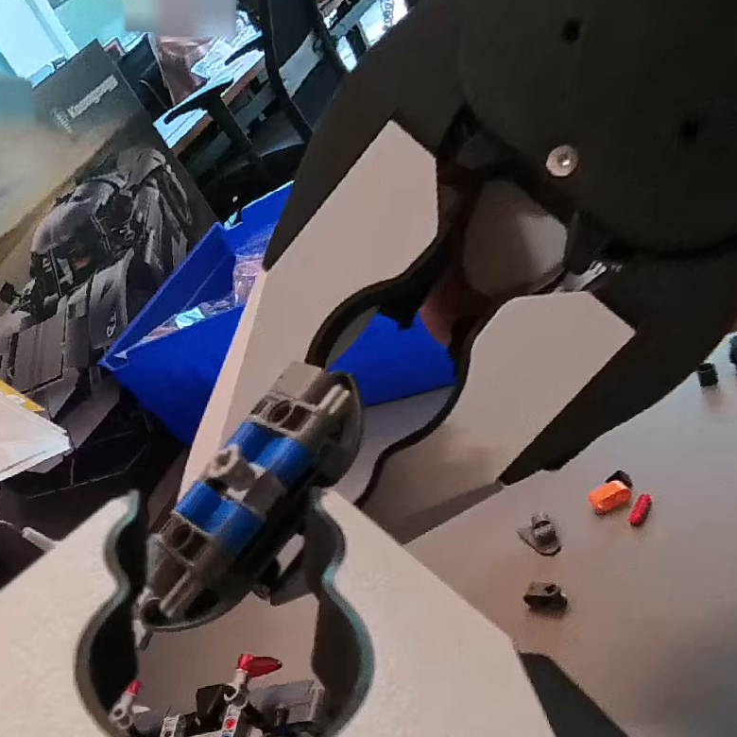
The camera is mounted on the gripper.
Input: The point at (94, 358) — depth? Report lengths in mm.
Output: It's about 572 millimeters away.
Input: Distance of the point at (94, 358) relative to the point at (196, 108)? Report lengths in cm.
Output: The distance is about 208.8 centimeters.
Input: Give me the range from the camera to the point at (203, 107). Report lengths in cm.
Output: Estimated at 246.6 centimeters.
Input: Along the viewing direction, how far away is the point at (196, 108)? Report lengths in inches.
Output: It's roughly 98.5 inches from the lens.
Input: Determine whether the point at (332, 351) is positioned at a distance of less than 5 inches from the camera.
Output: No
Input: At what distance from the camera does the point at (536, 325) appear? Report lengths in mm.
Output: I'd estimate 180 millimeters.
